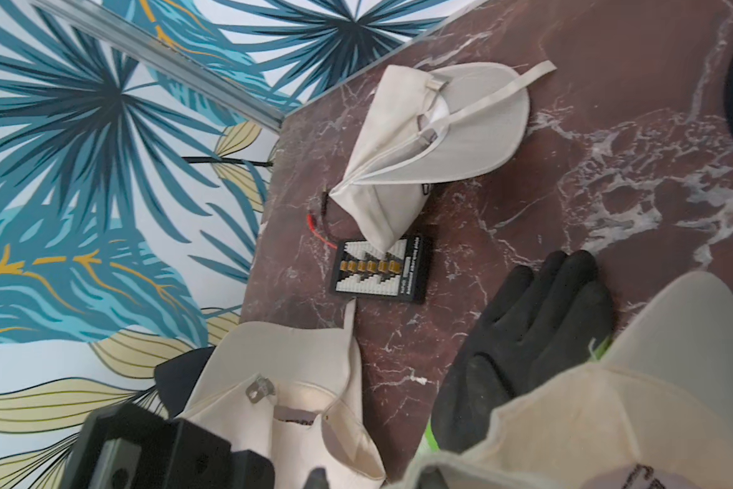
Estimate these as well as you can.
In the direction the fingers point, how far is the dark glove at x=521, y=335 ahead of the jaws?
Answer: 8.1in
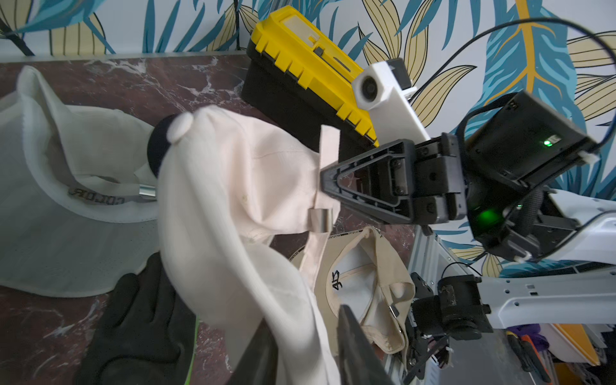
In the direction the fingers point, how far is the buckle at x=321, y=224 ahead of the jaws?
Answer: 2.5in
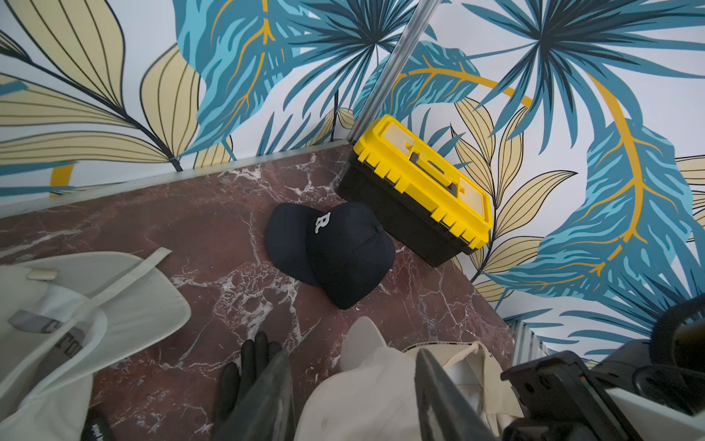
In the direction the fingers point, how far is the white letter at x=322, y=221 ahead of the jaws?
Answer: 13.6in
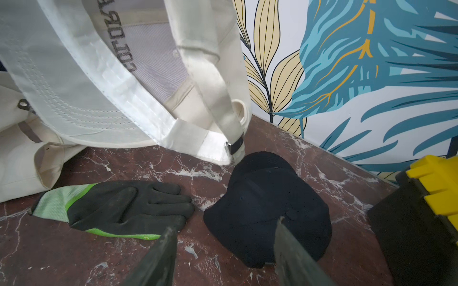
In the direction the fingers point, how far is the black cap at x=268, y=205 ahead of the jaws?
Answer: 3.5in
